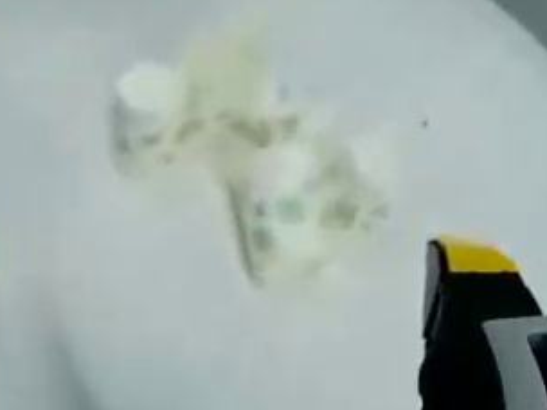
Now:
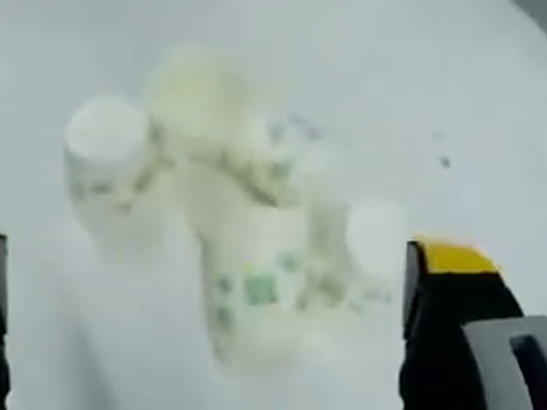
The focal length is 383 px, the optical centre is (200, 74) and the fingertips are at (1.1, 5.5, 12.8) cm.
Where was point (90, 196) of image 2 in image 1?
[140, 149]
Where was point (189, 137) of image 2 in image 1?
[215, 101]
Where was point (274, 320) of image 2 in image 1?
[302, 236]
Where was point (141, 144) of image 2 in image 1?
[181, 104]
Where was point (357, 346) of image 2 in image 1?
[368, 268]
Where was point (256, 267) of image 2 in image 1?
[285, 194]
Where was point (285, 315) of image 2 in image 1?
[311, 232]
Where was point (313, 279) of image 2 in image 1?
[330, 205]
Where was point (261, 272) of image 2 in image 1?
[290, 197]
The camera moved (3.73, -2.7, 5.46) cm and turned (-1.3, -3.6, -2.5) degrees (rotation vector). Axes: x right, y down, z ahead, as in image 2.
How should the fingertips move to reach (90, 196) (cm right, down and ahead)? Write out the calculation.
In image 1: (140, 149)
Lens distortion: small
Corrected for the turn = (140, 149) rotated by (1.3, 3.6, 2.5) degrees = (162, 137)
Shift in x = 162 − 90 = 72 px
Pixels from centre = 162 − 200 = -38 px
Depth = (focal length × move right − pixels from centre × move ahead) / shift = (383 × 3.73 − (-38) × 5.46) / 72 = (1428.59 − (-207.48)) / 72 = 1636.07 / 72 = 22.7 cm
Right of the camera ≈ -7.0 cm
Down from the camera ≈ 7.8 cm
Offset = (right, down, depth) − fingertips = (-7.0, 7.8, 22.7) − (1.1, 5.5, 12.8) = (-8.1, 2.3, 9.9) cm
Between the fingers? no
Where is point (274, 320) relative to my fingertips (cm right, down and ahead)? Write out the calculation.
In image 1: (302, 236)
Lens distortion: too large to triangulate
Depth ≈ 17.0 cm
Right of the camera ≈ 3.9 cm
Down from the camera ≈ 13.2 cm
Offset = (right, down, depth) − fingertips = (3.9, 13.2, 17.0) − (1.1, 5.5, 12.8) = (2.8, 7.7, 4.2) cm
Between the fingers? no
